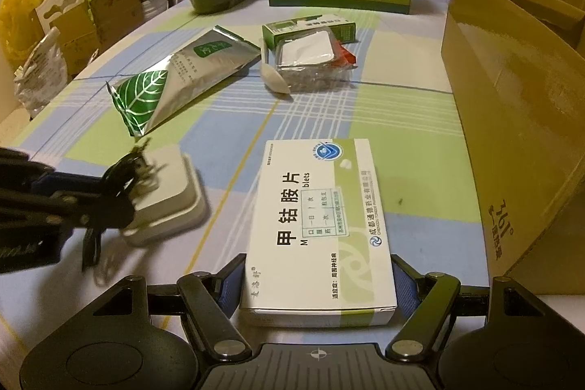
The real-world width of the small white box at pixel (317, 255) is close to 6.2 centimetres.
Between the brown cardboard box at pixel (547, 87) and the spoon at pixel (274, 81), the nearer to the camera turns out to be the brown cardboard box.
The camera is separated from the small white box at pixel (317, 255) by 12.9 centimetres.
